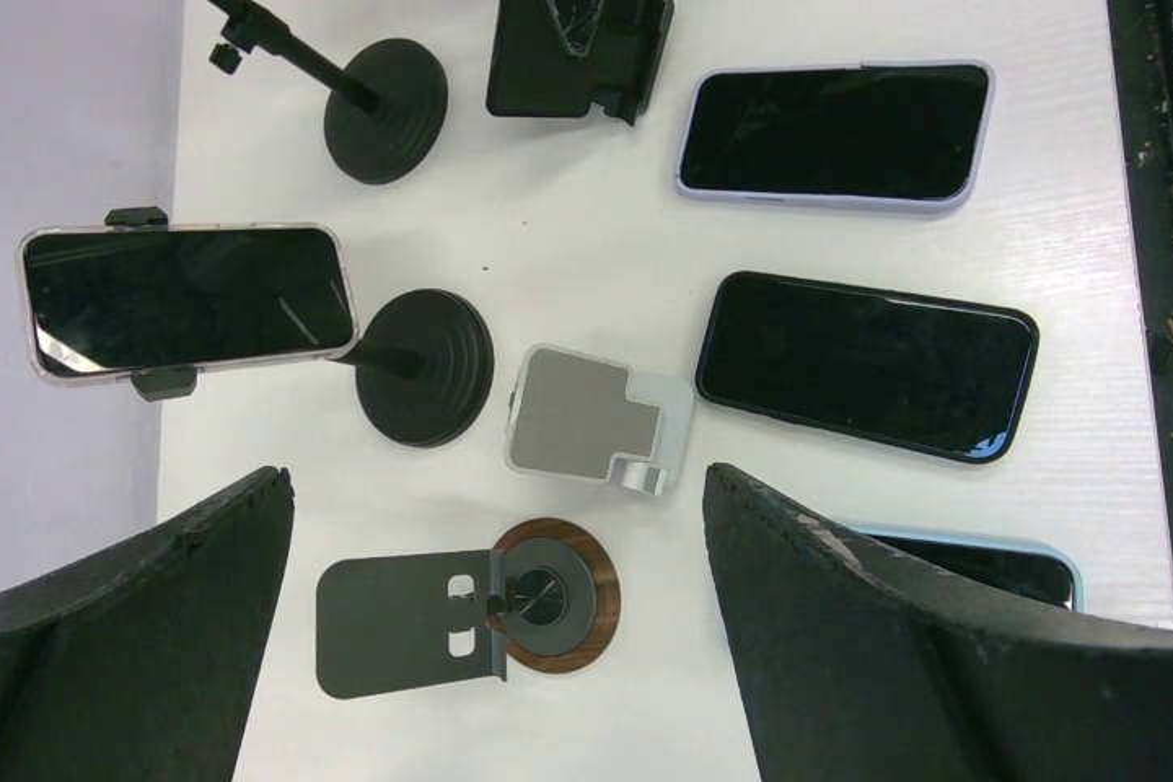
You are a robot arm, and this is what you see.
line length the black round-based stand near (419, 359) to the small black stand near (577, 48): 219 mm.
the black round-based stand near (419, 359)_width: 111 mm.
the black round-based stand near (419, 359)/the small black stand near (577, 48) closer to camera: The small black stand.
